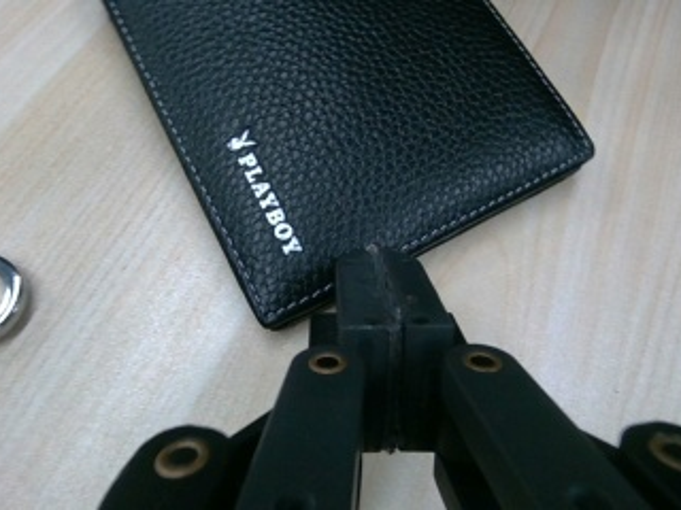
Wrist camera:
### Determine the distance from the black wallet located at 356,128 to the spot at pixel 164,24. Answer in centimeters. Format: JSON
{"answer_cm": 6.0}

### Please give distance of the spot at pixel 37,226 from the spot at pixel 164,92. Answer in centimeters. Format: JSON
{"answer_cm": 4.6}

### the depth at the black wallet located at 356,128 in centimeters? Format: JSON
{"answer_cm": 11.9}

